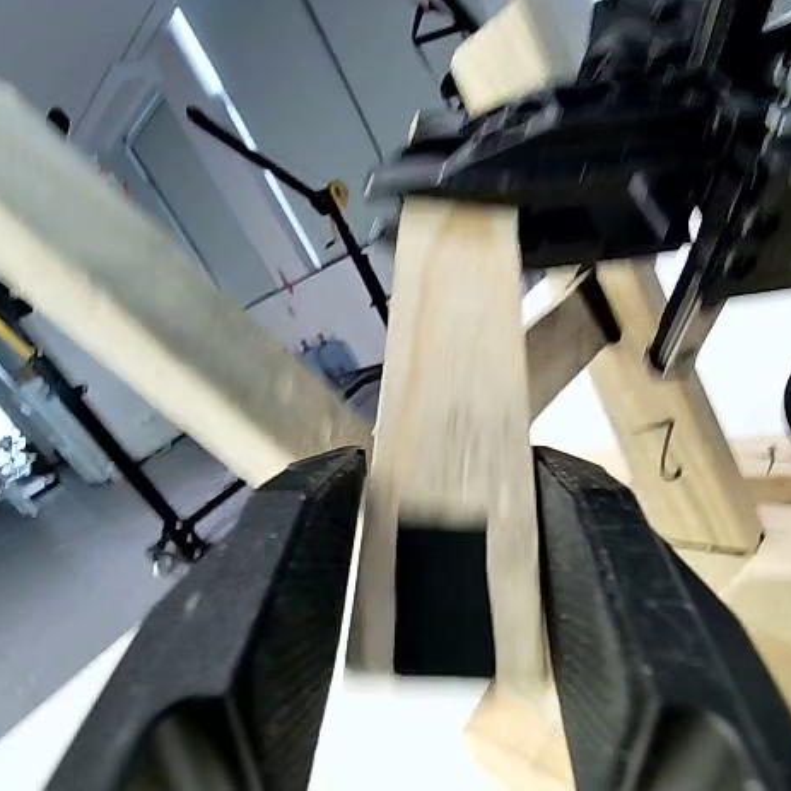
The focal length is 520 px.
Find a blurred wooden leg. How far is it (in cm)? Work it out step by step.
Location: (113, 286)
Edge pixels: (73, 340), (171, 235)
Size in pixels = √((171 − 73)² + (340 − 235)²) = 144 px
Real size ≈ 2.7 cm
Distance = focal length × real size / size in pixels = 520 × 2.7 / 144 = 9.8 cm
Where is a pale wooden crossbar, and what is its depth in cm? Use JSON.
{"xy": [451, 345], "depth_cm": 10.6}
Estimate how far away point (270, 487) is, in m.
0.077
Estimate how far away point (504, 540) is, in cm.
8.5
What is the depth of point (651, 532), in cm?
6.8
